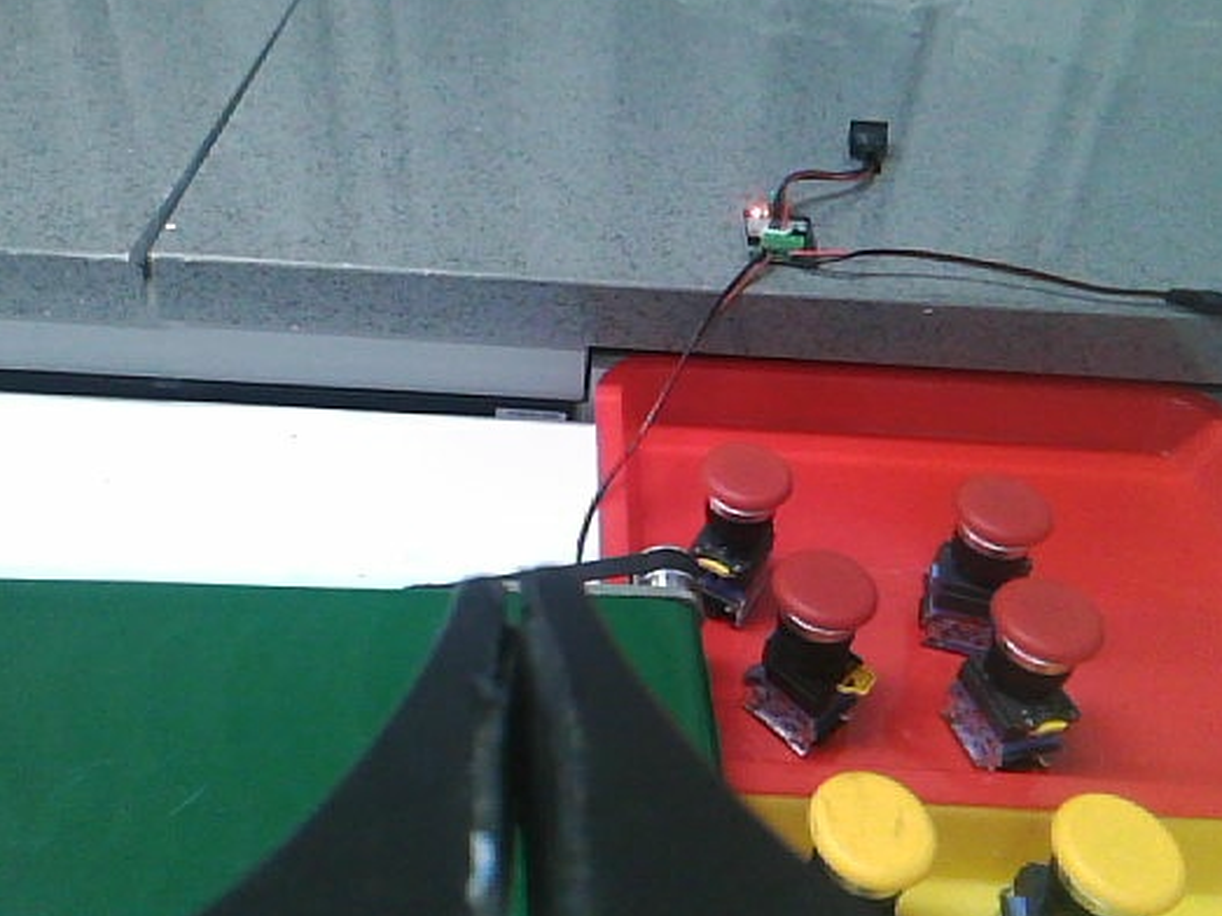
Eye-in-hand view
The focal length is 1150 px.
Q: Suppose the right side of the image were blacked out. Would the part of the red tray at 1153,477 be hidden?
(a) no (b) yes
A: (b) yes
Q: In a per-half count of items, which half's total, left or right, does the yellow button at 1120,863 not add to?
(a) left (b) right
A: (a) left
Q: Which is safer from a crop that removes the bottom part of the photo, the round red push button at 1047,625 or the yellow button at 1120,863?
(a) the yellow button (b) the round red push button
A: (b) the round red push button
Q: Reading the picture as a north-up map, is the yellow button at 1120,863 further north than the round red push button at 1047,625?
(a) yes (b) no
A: (b) no
